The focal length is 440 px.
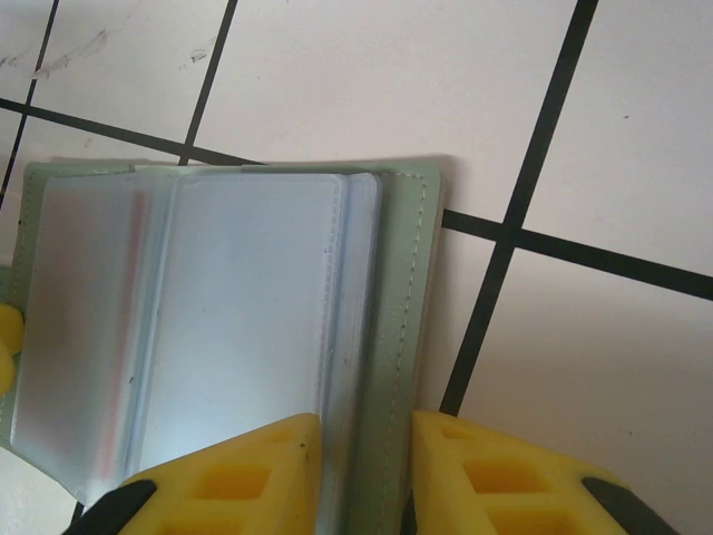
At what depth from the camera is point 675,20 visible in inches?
3.18

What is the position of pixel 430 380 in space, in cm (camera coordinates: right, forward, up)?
(1.6, 9.4, -2.3)

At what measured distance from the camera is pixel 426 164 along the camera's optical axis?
0.317 ft

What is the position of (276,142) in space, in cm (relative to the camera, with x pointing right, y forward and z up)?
(-2.2, 12.0, 3.5)

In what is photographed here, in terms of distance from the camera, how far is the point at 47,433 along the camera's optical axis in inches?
5.48

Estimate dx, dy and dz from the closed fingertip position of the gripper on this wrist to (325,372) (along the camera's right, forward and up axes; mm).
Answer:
(-9, 1, 13)

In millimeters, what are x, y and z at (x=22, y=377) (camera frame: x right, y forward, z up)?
(-114, 149, -36)

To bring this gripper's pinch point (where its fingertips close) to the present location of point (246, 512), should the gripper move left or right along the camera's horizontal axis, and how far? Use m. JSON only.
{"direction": "left", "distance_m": 0.016}

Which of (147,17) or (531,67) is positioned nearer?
(531,67)

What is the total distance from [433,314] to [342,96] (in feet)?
0.196

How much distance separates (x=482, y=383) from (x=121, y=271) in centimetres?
10.5

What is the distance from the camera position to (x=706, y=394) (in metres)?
0.073

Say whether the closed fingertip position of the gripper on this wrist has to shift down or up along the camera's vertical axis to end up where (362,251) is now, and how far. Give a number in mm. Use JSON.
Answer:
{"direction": "up", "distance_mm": 39}

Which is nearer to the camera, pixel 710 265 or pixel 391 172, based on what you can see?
pixel 710 265

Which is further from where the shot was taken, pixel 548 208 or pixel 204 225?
pixel 204 225

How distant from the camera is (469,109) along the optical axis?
0.317ft

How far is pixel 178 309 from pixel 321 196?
0.051 metres

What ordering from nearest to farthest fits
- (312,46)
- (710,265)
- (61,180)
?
1. (710,265)
2. (312,46)
3. (61,180)

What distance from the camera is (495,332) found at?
0.089 metres

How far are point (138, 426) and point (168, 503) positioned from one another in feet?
0.235

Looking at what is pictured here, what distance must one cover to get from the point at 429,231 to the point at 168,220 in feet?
0.243

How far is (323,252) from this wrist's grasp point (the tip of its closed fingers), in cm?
4.0

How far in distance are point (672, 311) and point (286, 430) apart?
0.072 meters

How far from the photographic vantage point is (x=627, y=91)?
0.083 metres

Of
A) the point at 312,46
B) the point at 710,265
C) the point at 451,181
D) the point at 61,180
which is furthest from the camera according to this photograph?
the point at 61,180

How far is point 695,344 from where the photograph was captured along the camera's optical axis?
0.075 meters

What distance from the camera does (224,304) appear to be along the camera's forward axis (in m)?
0.109
